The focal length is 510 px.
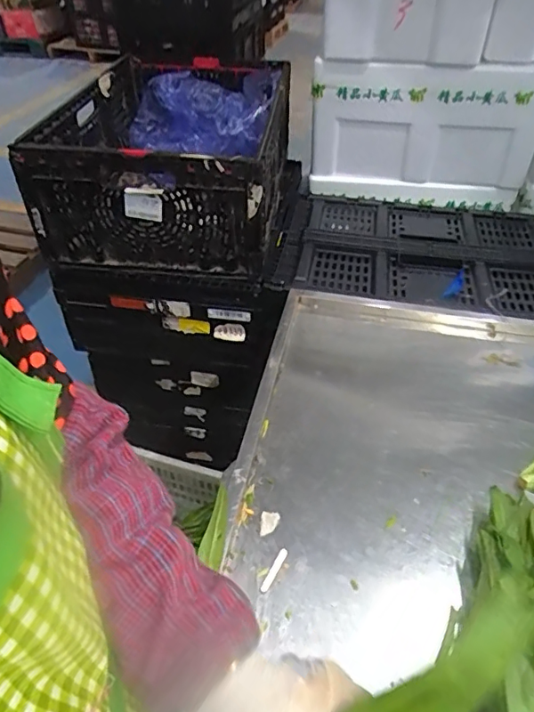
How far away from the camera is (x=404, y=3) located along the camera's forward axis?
0.909 metres

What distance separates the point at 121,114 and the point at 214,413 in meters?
0.744

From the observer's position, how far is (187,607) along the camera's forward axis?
1.118 ft

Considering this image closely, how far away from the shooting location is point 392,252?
3.243ft

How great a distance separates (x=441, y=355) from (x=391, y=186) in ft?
1.681

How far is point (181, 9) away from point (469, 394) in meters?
1.660

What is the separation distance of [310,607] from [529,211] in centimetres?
100.8

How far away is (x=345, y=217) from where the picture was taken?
1132 mm

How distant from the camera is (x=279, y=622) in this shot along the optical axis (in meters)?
0.494

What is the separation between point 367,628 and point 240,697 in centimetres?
20.3

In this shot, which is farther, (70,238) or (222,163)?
(70,238)

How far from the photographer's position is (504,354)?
0.769 metres

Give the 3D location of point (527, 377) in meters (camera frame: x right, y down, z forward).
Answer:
(0.388, 0.033, 0.746)

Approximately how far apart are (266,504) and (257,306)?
414 millimetres

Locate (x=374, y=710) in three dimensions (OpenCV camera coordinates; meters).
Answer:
(0.068, 0.225, 0.326)

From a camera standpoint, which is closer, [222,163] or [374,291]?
[222,163]

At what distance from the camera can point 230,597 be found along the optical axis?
351 millimetres

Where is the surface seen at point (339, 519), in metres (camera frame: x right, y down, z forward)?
(0.082, 0.183, 0.573)

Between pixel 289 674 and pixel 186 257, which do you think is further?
pixel 186 257

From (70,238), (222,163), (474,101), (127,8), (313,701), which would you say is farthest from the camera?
(127,8)

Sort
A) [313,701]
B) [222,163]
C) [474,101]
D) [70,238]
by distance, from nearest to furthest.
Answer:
[313,701], [222,163], [70,238], [474,101]

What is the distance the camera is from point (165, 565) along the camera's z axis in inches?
13.79

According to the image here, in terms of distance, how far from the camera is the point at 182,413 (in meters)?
1.185
